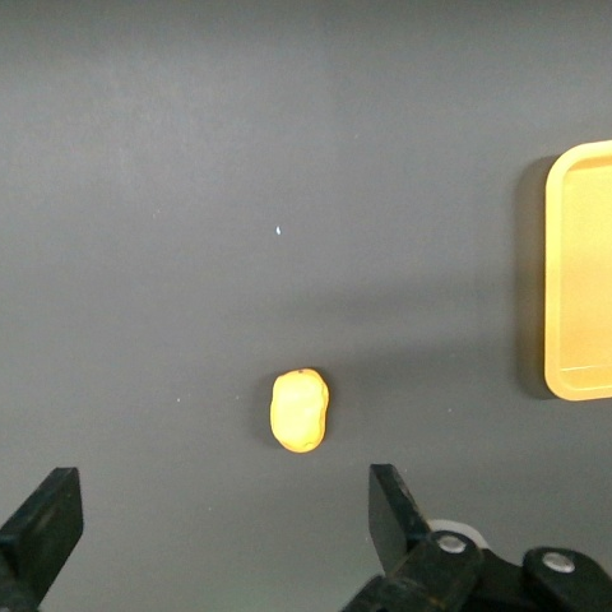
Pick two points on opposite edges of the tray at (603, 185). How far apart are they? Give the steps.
Physical size: about 25.2 cm
Edge pixels: (603, 142), (603, 397)
Apparent size = 397 - 142 = 255 px
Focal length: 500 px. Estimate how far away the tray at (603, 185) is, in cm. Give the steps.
Depth = focal length * physical size / apparent size = 500 * 25.2 / 255 = 49.4 cm
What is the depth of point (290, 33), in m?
0.463
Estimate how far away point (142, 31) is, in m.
0.465
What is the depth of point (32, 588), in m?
0.122
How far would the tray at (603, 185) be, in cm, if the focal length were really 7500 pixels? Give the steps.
Depth = focal length * physical size / apparent size = 7500 * 25.2 / 255 = 741.2 cm
